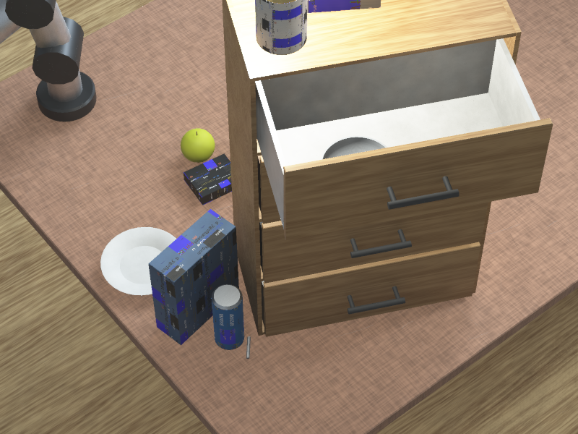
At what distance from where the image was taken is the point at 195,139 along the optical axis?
108.87 inches

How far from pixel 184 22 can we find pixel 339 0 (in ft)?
3.254

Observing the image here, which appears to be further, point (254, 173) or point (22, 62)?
point (22, 62)

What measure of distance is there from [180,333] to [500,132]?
786 mm

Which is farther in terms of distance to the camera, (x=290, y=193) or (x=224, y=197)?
(x=224, y=197)

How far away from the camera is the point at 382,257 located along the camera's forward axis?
2442mm

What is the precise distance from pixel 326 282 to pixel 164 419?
92.8cm

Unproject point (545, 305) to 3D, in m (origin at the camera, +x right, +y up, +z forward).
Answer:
(0.464, -0.160, 2.607)

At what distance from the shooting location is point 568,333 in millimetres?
3389

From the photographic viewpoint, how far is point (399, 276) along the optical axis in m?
2.498

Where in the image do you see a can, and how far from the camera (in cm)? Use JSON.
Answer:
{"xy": [227, 317], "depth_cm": 245.7}

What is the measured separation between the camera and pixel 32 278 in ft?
11.449

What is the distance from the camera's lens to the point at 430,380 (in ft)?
8.219

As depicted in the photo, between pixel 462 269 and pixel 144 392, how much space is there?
1041 mm

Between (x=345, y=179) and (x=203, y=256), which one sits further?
(x=203, y=256)

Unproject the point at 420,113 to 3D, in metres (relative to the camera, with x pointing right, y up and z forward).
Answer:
(0.203, 0.160, 2.213)

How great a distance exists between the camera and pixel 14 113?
288.7 centimetres

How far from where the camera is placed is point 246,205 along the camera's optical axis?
236.8cm
